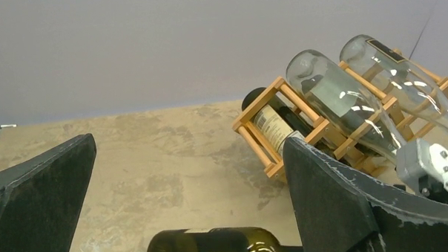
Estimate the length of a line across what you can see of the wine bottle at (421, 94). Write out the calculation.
Actual span ≈ 7.1 cm
Endpoints: (407, 112), (433, 80)
Span in pixels = √((433 - 407)² + (112 - 80)²) = 41 px
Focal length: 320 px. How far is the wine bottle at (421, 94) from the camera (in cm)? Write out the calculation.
Distance = focal length × actual span / span in pixels = 320 × 7.1 / 41 = 55.4 cm
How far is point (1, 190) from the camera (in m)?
0.08
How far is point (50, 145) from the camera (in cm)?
72.9
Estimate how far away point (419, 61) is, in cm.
95.7
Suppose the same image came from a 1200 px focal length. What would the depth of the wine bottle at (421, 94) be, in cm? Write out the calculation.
Distance = focal length × actual span / span in pixels = 1200 × 7.1 / 41 = 207.8 cm
